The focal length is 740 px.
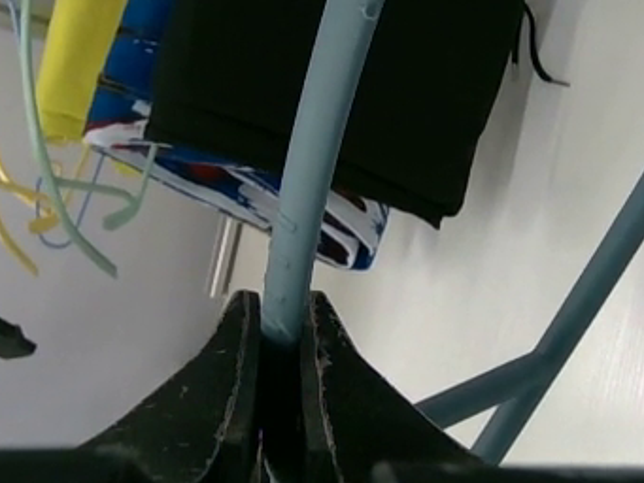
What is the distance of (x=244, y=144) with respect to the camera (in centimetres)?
50.9

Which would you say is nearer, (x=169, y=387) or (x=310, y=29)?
(x=169, y=387)

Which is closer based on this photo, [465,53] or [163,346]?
[465,53]

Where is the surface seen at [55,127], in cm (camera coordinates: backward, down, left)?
(-74.1, -11.6, 27.1)

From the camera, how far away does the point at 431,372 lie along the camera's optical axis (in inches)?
27.49

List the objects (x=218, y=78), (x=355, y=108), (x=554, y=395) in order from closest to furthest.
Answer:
(x=218, y=78) → (x=355, y=108) → (x=554, y=395)

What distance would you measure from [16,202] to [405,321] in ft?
1.734

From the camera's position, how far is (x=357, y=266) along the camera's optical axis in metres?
0.706

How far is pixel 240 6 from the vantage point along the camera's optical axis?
0.492 metres

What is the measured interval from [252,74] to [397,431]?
1.457 ft

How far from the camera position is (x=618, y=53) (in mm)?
582

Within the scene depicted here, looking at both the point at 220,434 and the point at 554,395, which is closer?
the point at 220,434

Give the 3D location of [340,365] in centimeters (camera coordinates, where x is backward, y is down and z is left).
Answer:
(-10.2, 1.7, -0.2)

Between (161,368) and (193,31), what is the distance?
71.6 cm

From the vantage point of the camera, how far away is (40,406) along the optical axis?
1.021 meters

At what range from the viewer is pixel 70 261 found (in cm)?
99.4

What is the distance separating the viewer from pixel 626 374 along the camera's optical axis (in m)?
0.536

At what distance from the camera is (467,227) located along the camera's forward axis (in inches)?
27.16

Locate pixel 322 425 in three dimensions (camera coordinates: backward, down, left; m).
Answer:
(-0.083, 0.020, 0.000)

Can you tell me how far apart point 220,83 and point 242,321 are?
0.397m

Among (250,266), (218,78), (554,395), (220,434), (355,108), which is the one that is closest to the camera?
(220,434)

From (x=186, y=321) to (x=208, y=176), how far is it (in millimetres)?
516

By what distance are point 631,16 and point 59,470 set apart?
0.627 m
